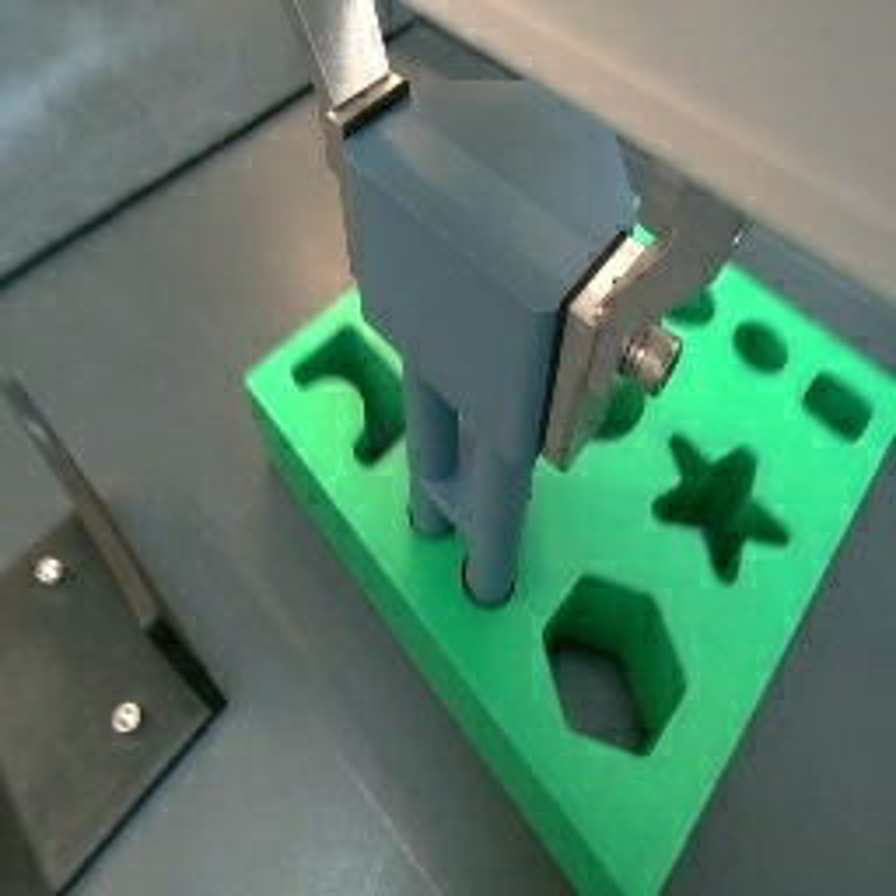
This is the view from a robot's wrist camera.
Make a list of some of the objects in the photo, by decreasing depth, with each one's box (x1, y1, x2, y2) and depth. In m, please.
1. black metal bracket: [0, 382, 224, 896]; 0.243 m
2. green shape sorting board: [248, 266, 896, 896]; 0.222 m

